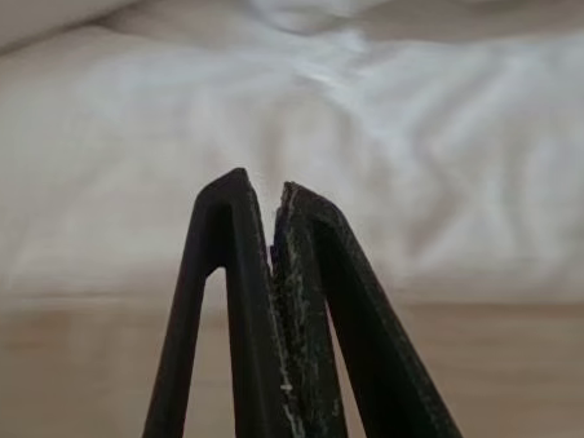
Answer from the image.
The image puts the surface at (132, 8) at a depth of 0.526 m.
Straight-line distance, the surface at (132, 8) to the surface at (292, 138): 0.162 m.
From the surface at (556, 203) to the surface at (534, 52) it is 0.110 m.
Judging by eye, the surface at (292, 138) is 0.439 m from the camera.
